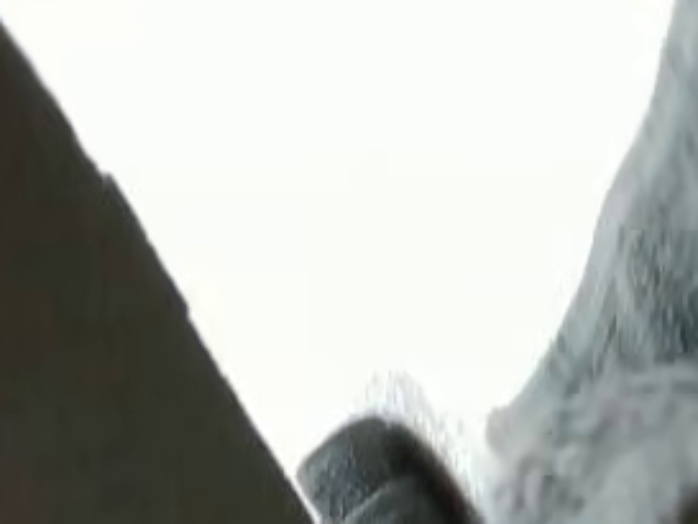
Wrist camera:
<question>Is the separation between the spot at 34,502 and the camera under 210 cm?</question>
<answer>Yes.</answer>
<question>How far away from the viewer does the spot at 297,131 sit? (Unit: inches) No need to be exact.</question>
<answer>About 16 in.</answer>
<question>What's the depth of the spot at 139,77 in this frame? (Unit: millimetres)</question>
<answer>About 556 mm.</answer>
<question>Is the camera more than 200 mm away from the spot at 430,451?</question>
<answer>Yes.</answer>
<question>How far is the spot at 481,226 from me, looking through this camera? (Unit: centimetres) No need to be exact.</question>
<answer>About 31 cm.</answer>
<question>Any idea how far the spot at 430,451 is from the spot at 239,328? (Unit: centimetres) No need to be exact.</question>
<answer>About 20 cm.</answer>
